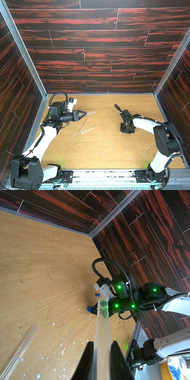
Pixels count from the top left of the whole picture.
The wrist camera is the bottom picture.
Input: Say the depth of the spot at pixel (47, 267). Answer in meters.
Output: 0.402m
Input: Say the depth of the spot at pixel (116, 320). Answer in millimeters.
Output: 605mm
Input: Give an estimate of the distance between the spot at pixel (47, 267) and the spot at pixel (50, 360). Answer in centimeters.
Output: 27.7cm
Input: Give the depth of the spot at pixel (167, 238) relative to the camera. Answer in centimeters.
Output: 61.2cm
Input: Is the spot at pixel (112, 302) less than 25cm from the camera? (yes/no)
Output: No
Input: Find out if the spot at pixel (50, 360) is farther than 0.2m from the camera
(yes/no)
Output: Yes
